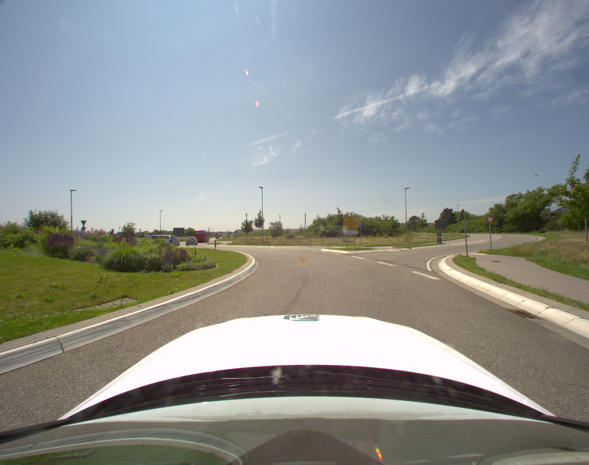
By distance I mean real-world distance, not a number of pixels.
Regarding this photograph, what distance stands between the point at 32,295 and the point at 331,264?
9.53 m

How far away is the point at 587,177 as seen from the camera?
16754 mm

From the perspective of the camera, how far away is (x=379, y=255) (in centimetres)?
1519

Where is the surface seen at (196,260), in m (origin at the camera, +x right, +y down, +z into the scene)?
(-4.04, 1.12, 8.69)

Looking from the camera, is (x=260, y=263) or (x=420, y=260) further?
(x=420, y=260)

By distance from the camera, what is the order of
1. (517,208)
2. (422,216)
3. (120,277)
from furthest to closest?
1. (517,208)
2. (422,216)
3. (120,277)

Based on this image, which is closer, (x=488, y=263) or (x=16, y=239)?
(x=16, y=239)

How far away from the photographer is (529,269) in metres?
9.06

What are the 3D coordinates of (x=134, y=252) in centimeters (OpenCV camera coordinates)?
(-563, 71, 755)

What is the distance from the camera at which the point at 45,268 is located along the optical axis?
624 centimetres

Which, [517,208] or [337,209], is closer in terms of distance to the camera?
[337,209]

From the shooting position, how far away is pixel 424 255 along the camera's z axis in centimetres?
1500

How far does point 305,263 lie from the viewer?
36.8 feet

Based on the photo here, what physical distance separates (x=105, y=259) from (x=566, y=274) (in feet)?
52.8

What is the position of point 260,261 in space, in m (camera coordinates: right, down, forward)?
(-2.05, 1.62, 11.94)

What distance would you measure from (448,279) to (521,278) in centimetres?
246

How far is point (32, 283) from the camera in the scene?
5.24 metres

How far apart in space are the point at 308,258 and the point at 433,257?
25.9 ft

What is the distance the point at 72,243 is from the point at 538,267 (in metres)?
18.9

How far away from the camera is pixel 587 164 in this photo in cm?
1655

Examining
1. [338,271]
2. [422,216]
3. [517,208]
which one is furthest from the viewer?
[517,208]

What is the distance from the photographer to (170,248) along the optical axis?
8728 mm

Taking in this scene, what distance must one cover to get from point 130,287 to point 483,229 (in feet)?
331
